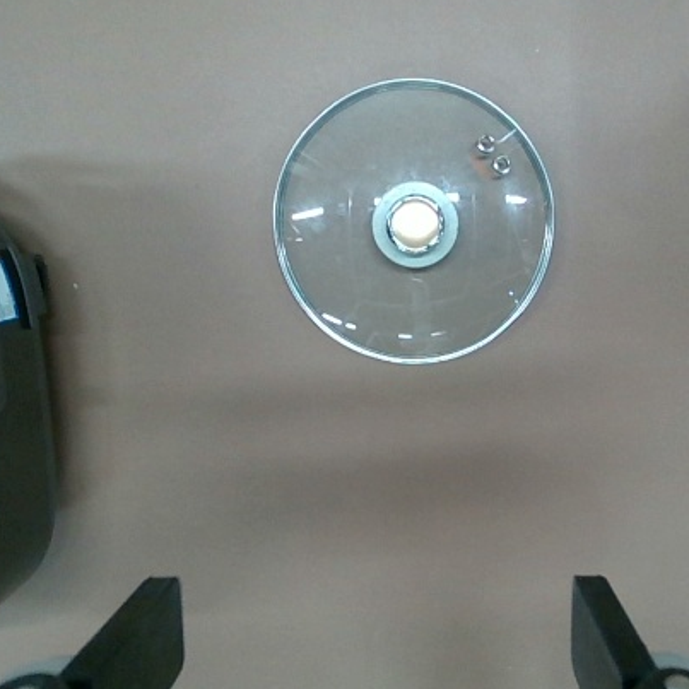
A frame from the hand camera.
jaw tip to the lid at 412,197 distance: 40.8 centimetres
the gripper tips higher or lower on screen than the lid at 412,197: lower
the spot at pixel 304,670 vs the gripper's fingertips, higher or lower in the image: lower
